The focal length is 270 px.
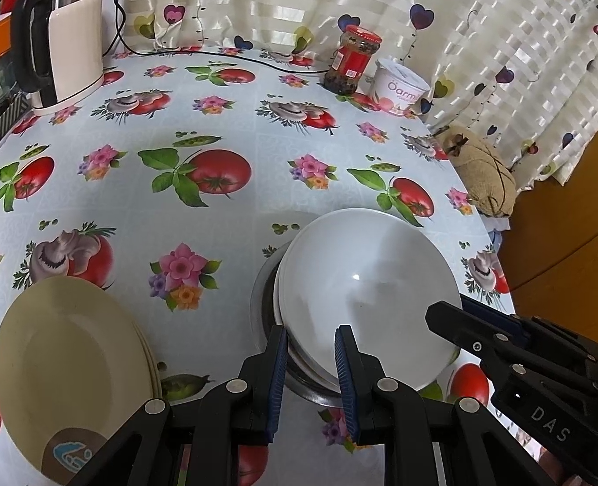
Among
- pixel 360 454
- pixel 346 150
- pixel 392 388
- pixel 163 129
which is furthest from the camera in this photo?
pixel 346 150

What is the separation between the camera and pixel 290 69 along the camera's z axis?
1.523 ft

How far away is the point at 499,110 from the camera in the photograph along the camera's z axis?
60.2 centimetres

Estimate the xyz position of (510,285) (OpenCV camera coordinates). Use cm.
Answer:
(83.5, 15.1, 82.0)

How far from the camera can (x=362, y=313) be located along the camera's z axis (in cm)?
17.3

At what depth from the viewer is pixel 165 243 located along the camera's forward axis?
209 millimetres

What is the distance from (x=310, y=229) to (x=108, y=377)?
159 mm

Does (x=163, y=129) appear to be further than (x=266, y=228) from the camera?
Yes

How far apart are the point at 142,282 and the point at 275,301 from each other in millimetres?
127

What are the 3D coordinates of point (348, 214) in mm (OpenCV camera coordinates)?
(30, -18, 163)

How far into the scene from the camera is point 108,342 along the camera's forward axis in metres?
0.134

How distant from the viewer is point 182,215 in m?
0.228

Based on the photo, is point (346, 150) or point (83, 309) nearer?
point (83, 309)

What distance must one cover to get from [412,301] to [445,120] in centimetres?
68.2

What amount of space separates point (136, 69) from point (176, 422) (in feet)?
1.796

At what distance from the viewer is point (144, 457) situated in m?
0.042

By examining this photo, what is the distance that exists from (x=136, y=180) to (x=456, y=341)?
0.297 metres

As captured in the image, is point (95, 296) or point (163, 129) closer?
point (95, 296)

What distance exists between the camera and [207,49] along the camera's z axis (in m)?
0.440

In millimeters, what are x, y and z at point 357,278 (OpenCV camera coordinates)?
(40, 24, 178)

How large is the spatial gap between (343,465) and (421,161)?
0.426 metres

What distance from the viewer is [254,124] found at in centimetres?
32.3

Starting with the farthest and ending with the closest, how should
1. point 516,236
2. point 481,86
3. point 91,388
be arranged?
point 516,236 > point 481,86 > point 91,388
